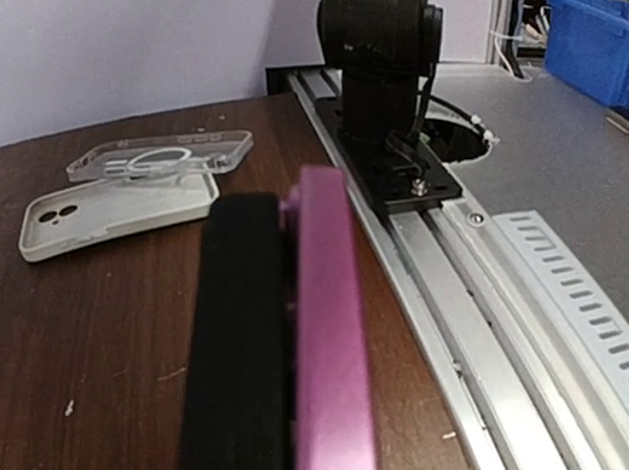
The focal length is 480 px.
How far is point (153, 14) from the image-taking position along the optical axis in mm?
483

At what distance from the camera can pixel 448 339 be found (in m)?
0.247

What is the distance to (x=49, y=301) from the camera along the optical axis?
26.9 centimetres

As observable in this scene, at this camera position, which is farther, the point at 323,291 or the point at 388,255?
the point at 388,255

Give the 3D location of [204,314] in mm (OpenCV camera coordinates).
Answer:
(-15, 11, 65)

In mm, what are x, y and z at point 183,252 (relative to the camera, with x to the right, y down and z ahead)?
(-85, 11, 303)

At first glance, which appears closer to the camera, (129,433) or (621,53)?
(129,433)

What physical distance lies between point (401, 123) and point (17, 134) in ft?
1.536

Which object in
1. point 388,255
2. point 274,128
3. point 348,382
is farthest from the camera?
point 274,128

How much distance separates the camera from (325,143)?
1.360ft

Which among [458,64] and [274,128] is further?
[458,64]

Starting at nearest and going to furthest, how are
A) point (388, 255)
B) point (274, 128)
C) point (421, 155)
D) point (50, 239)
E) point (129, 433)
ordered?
point (129, 433) → point (388, 255) → point (50, 239) → point (421, 155) → point (274, 128)

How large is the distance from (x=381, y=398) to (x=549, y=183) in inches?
9.72

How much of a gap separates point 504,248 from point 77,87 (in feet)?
1.616

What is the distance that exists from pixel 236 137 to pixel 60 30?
272mm

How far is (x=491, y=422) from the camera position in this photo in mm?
203

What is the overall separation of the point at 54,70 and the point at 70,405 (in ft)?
1.439

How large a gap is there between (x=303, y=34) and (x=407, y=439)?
472 millimetres

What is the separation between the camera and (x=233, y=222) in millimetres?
79

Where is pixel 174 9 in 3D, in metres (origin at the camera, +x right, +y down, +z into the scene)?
(-0.153, -0.257, 0.486)

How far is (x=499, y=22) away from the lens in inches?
22.26

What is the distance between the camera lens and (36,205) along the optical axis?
348mm

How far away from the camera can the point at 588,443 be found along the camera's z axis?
0.186 metres
